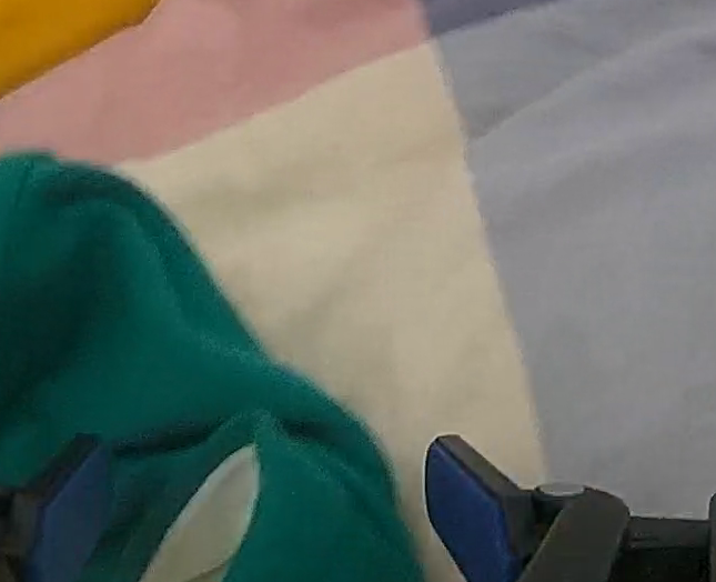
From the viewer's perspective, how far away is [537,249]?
0.752ft

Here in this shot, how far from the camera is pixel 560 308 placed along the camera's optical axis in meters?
0.214

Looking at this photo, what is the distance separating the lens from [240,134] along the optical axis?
31.0cm

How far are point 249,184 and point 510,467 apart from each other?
0.149 metres

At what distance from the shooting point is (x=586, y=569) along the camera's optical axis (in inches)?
3.12

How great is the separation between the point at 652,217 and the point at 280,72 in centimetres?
16.6

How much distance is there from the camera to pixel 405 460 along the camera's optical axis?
0.198m

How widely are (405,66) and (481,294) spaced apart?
11.3cm

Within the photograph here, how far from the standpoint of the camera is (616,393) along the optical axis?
19.1 centimetres

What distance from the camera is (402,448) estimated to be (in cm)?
20.1

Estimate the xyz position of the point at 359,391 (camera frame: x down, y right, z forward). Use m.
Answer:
(0.027, 0.000, 0.218)

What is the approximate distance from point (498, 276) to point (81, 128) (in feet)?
0.738

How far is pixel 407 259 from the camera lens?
24.3 centimetres

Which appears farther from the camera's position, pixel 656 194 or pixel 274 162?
pixel 274 162

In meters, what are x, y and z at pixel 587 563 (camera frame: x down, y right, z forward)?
(0.028, 0.024, 0.080)

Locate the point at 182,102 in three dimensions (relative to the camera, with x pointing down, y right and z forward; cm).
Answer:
(-8.0, -7.4, 33.8)

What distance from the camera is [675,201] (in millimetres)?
224

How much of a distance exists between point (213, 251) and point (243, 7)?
146 millimetres

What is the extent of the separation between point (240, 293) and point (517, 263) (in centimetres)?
8.8
